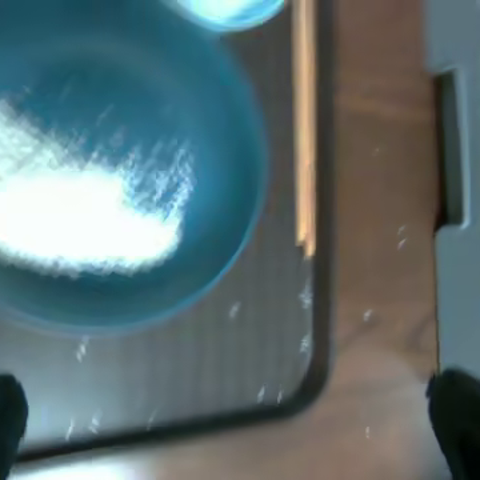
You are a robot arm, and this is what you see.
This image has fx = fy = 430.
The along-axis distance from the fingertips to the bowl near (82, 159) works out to 20.0 centimeters.
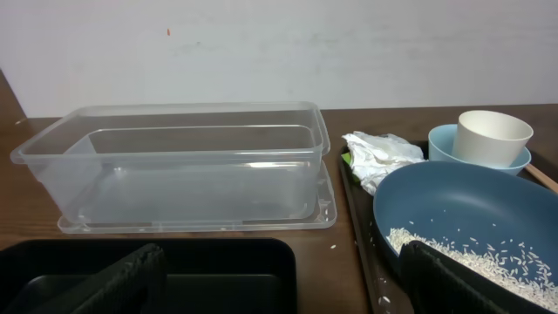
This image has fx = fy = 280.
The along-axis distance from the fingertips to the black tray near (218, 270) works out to 12.4 centimeters.
